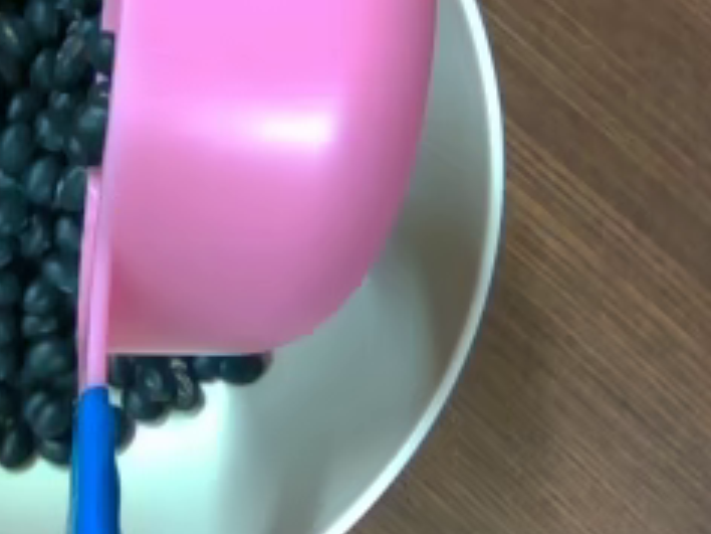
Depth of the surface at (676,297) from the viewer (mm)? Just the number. 290
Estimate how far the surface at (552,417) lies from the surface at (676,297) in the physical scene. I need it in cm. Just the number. 4.7
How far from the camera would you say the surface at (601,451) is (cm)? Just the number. 28.3
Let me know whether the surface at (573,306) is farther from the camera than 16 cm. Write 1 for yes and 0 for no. 1
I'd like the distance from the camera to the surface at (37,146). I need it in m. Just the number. 0.195
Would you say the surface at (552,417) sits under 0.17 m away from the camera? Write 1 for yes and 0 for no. 0
